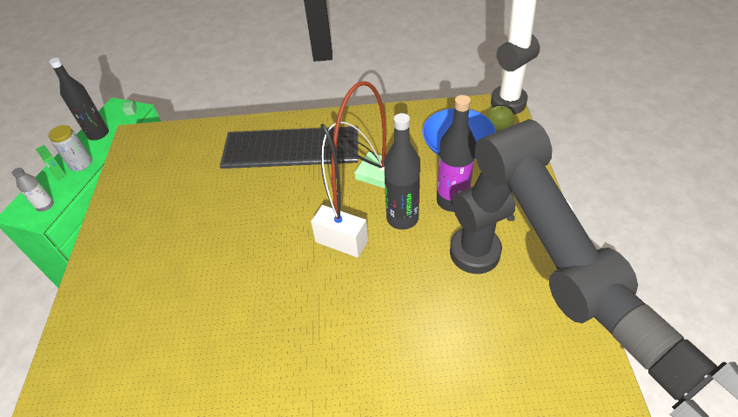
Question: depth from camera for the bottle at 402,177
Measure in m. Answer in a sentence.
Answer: Along the camera's viewing axis, the bottle at 402,177 is 1.08 m out.

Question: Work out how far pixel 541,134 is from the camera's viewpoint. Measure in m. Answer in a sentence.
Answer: The depth of pixel 541,134 is 0.83 m.

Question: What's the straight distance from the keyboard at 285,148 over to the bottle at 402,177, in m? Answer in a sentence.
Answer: Measured in 3D, the distance from the keyboard at 285,148 to the bottle at 402,177 is 0.43 m.

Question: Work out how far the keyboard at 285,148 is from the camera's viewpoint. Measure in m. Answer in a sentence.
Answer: The camera depth at the keyboard at 285,148 is 1.39 m.

